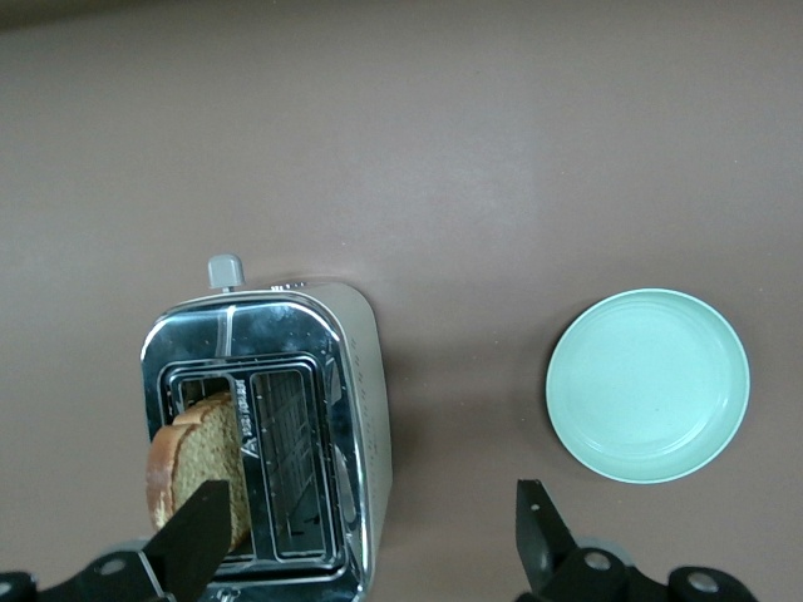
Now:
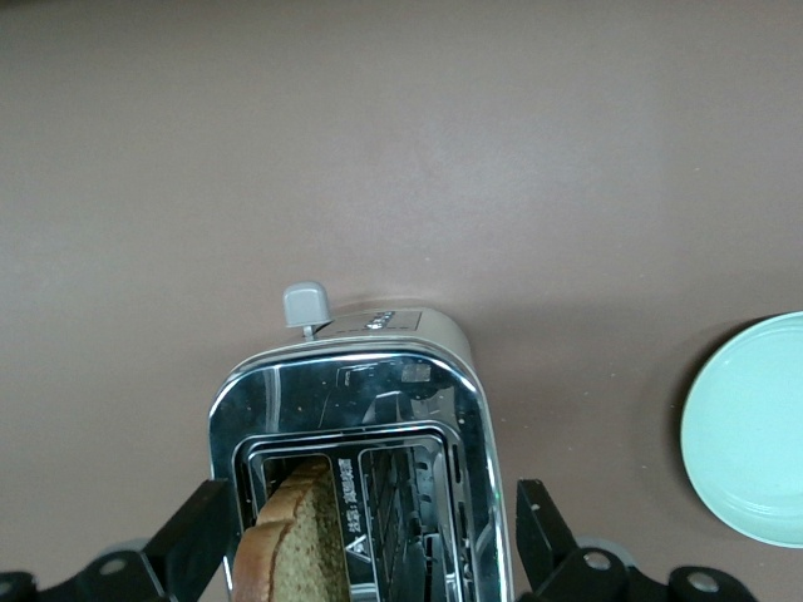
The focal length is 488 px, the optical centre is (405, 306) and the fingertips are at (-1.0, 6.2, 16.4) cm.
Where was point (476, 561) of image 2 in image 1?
[339, 461]
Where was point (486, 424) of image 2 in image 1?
[344, 355]
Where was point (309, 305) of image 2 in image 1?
[227, 271]
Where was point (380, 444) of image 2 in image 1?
[267, 369]
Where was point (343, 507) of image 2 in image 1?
[238, 416]
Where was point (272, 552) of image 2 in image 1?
[179, 440]
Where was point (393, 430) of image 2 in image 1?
[275, 359]
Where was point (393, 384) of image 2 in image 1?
[273, 324]
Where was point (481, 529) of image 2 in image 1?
[342, 436]
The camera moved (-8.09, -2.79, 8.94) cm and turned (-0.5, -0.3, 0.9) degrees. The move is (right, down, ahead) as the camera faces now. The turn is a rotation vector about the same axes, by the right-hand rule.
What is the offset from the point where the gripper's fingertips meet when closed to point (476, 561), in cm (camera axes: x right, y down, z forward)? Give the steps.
In image 1: (339, 461)
Lens distortion: small
Without the rotation = (339, 461) rotated by (0.5, 0.3, -0.9) degrees = (344, 457)
Parallax in x = 344 - 476 = -132 px
Pixels from centre = 344 - 405 = -61 px
Depth = (focal length × move right - pixels from centre × move ahead) / parallax = (488 × (-8.09) - (-61) × 8.94) / (-132) = (-3947.92 - (-545.34)) / (-132) = -3402.58 / (-132) = 25.8 cm
Right of the camera = (x - centre x) × depth / focal length = (476 - 405) × 25.8 / 488 = 3.8 cm
Down from the camera = (y - centre y) × depth / focal length = (561 - 306) × 25.8 / 488 = 13.5 cm
From the fingertips = (right, down, depth) - fingertips = (3.8, 13.5, 25.8) - (-1.0, 6.2, 16.4) = (4.8, 7.3, 9.4) cm
Would closing now pinch that exact spot? no
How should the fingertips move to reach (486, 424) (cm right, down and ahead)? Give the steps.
In image 1: (344, 355)
Lens distortion: small
Without the rotation = (344, 355) rotated by (0.5, 0.3, -0.9) degrees = (347, 352)
Parallax in x = 347 - 486 = -139 px
Pixels from centre = 347 - 405 = -58 px
Depth = (focal length × move right - pixels from centre × move ahead) / parallax = (488 × (-8.09) - (-58) × 8.94) / (-139) = (-3947.92 - (-518.52)) / (-139) = -3429.4 / (-139) = 24.7 cm
Right of the camera = (x - centre x) × depth / focal length = (486 - 405) × 24.7 / 488 = 4.1 cm
Down from the camera = (y - centre y) × depth / focal length = (424 - 306) × 24.7 / 488 = 6.0 cm
From the fingertips = (right, down, depth) - fingertips = (4.1, 6.0, 24.7) - (-1.0, 6.2, 16.4) = (5.1, -0.2, 8.3) cm
Would closing now pinch that exact spot? no
